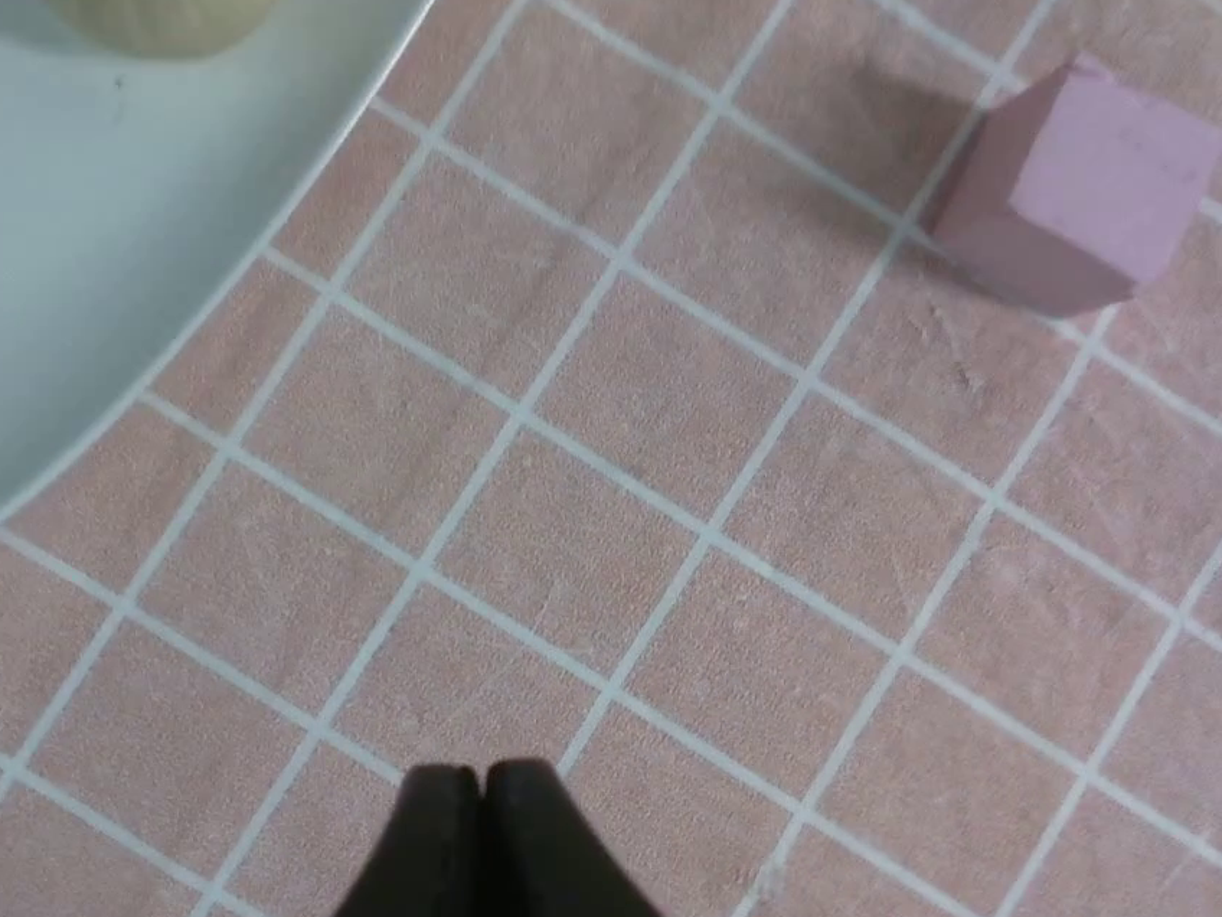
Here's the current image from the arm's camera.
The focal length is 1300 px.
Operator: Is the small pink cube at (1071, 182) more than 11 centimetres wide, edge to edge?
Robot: nope
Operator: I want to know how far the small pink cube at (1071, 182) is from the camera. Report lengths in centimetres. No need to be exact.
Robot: 25 centimetres
